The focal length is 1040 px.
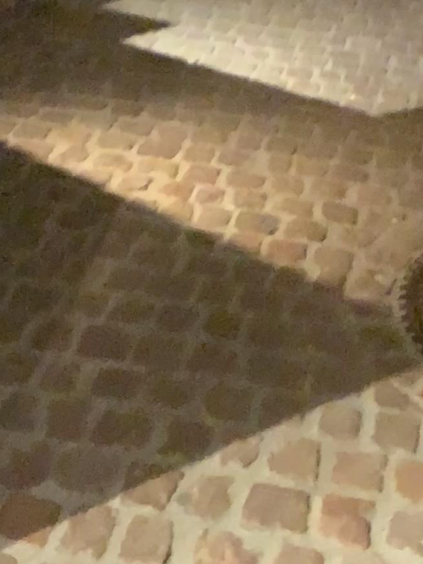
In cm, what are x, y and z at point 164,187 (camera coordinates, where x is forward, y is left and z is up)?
(258, 12, 24)

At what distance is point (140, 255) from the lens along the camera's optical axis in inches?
91.5

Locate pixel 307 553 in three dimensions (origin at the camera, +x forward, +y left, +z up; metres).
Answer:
(1.64, -0.15, -0.41)

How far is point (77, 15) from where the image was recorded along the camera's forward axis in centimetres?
368

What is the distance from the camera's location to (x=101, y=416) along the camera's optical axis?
1898 mm

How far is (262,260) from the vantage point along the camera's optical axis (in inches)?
91.4

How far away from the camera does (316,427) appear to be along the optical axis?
1886mm

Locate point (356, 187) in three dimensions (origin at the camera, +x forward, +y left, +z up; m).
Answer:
(2.62, -0.37, 0.24)

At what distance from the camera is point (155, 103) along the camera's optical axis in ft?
9.95

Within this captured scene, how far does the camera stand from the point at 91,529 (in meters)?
1.68

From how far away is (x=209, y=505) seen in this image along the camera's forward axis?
5.67ft

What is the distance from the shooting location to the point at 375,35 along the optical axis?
3570 millimetres
